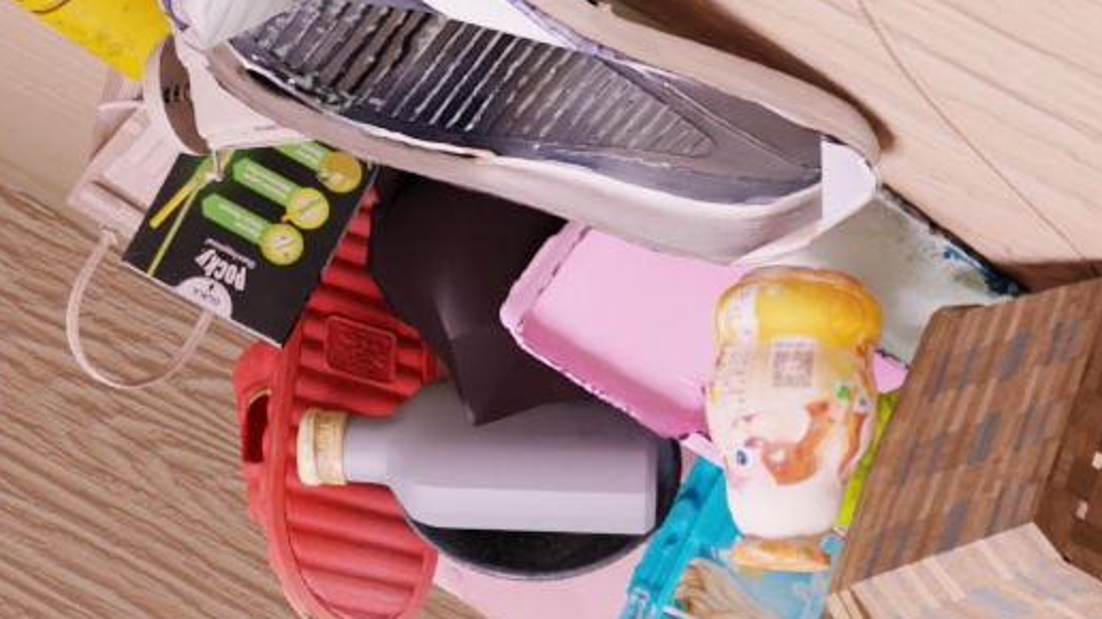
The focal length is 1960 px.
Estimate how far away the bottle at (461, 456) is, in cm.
89.0
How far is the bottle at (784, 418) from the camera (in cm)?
71.9
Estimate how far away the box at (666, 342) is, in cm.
80.3
